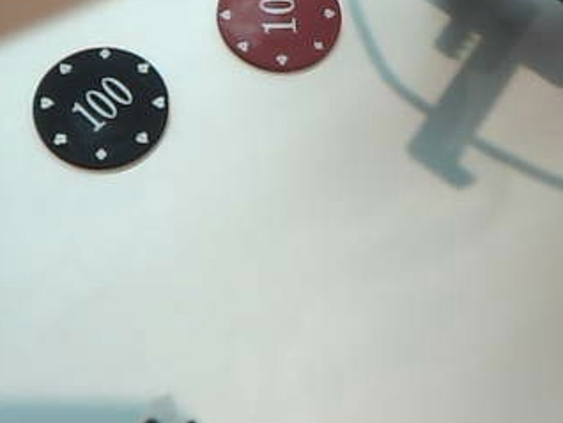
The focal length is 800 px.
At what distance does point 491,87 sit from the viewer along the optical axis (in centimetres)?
24.3

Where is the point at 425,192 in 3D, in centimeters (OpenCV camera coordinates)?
(4.1, -0.6, 22.9)

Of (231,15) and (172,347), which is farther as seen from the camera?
(231,15)

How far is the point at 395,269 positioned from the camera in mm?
220

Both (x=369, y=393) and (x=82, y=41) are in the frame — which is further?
(x=82, y=41)

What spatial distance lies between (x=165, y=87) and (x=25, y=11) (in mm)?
50

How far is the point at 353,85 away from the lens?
0.238m

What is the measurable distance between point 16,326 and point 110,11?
0.319 ft

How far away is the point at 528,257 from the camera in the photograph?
0.740ft

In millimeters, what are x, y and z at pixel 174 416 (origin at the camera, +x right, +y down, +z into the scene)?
(-26, 50, 202)

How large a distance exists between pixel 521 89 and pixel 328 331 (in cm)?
9.6

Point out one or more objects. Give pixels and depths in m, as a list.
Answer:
- black chip (98, 108): 0.226 m

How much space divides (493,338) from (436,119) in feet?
0.210

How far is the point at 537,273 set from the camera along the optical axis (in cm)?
22.5

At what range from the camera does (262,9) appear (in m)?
0.243

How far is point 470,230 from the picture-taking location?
0.743ft

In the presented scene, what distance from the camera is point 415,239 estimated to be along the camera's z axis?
0.224 meters
